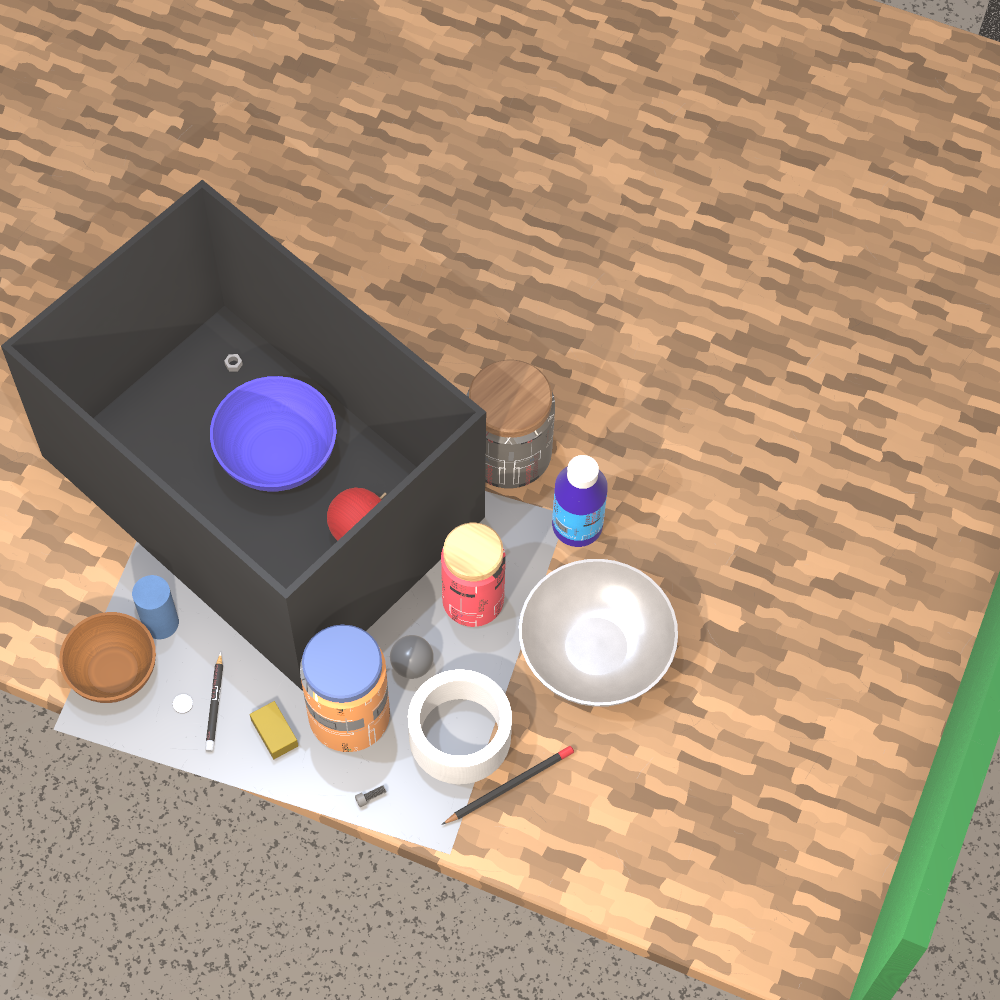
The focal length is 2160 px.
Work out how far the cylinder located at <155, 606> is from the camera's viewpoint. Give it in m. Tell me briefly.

Seen from the camera, the cylinder located at <155, 606> lies at a depth of 2.07 metres.

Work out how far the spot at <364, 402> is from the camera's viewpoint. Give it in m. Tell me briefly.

Seen from the camera, the spot at <364, 402> lies at a depth of 2.19 metres.

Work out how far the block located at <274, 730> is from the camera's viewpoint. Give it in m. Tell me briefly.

Seen from the camera, the block located at <274, 730> lies at a depth of 2.07 metres.

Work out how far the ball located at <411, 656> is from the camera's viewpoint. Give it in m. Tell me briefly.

Seen from the camera, the ball located at <411, 656> lies at a depth of 2.08 metres.

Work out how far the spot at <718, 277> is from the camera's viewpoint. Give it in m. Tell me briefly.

Seen from the camera, the spot at <718, 277> lies at a depth of 2.33 metres.

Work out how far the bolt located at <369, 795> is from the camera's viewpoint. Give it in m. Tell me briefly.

Seen from the camera, the bolt located at <369, 795> lies at a depth of 2.05 metres.

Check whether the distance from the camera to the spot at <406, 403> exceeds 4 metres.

no

